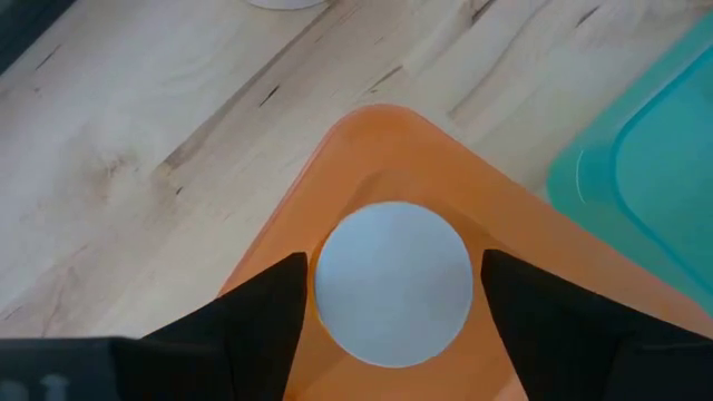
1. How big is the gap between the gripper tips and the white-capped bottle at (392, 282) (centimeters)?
1.1 cm
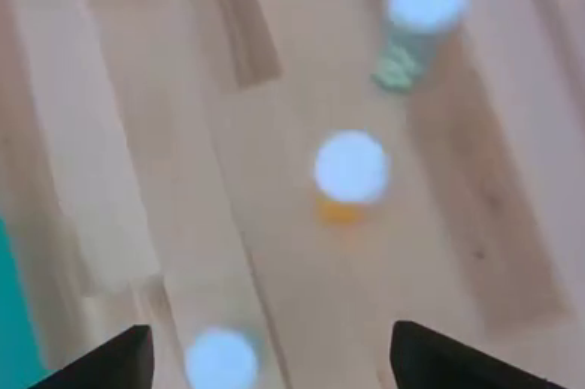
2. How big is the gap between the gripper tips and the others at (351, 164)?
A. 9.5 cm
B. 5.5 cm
A.
